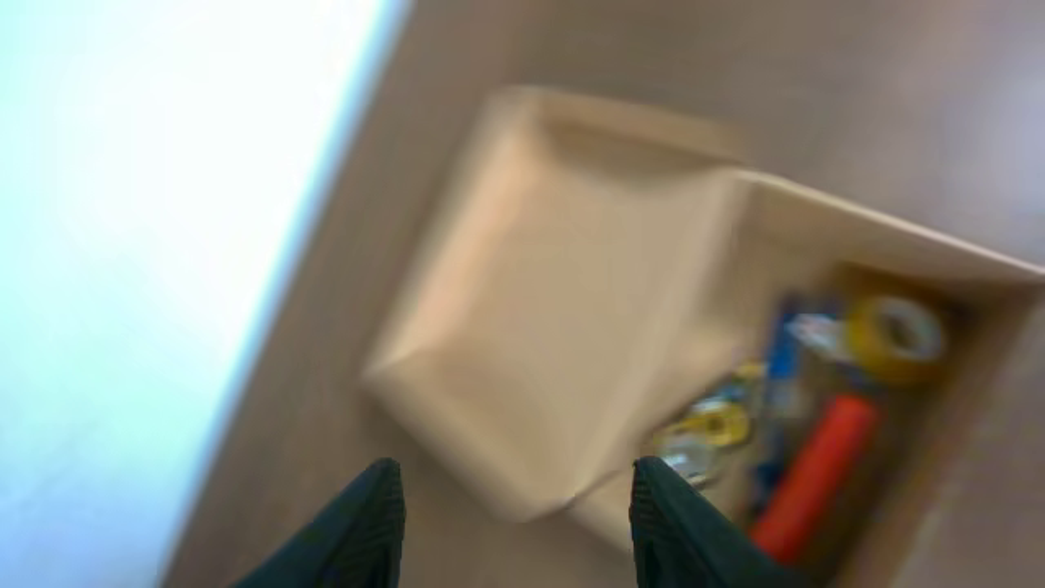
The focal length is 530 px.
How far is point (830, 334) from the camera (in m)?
0.314
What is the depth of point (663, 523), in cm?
7.5
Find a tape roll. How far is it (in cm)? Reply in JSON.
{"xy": [898, 342], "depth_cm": 28.8}
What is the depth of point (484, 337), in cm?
33.6
